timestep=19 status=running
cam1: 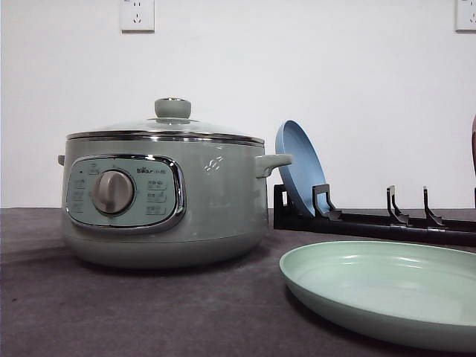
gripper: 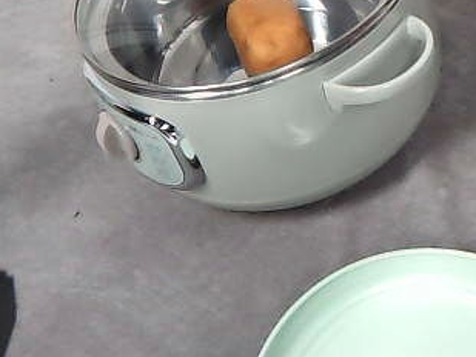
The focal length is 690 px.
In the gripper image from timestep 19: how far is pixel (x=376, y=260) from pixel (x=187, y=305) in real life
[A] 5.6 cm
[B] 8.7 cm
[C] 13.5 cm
C

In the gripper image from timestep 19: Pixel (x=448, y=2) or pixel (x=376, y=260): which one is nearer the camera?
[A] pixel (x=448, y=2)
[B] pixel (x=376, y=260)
B

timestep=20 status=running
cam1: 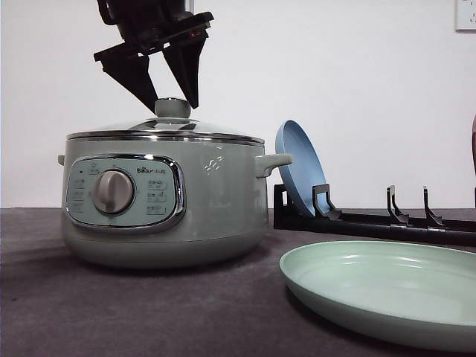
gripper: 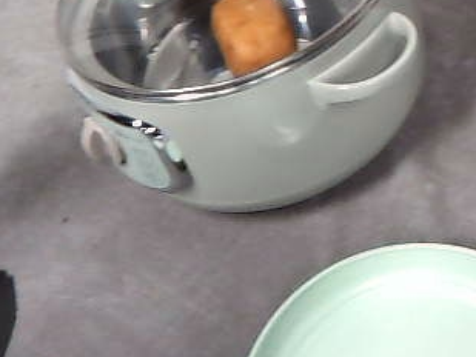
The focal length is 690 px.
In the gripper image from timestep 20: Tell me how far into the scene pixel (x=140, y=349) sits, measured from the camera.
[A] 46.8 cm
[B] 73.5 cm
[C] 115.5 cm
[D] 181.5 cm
A

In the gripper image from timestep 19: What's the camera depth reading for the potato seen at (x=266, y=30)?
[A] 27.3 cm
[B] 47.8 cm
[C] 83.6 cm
B

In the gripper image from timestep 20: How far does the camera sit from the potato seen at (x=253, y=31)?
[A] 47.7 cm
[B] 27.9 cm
A

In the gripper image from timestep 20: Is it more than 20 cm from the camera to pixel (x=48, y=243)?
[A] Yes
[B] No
A

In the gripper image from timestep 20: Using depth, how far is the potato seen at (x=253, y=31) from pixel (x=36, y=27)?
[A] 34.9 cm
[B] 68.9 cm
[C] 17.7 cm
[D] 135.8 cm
A

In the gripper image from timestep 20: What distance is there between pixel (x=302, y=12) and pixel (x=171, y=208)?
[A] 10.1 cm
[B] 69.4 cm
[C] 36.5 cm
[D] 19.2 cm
D

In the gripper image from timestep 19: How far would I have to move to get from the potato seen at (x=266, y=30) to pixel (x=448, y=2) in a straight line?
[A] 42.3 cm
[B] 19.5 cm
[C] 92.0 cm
B

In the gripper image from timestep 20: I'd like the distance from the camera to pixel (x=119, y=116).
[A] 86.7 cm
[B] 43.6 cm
B

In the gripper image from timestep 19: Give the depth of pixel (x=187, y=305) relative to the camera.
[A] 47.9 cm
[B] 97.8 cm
A

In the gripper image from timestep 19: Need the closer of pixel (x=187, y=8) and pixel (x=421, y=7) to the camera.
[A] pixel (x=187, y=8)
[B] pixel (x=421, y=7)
B

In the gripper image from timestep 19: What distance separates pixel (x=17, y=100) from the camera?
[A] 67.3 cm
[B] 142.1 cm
A

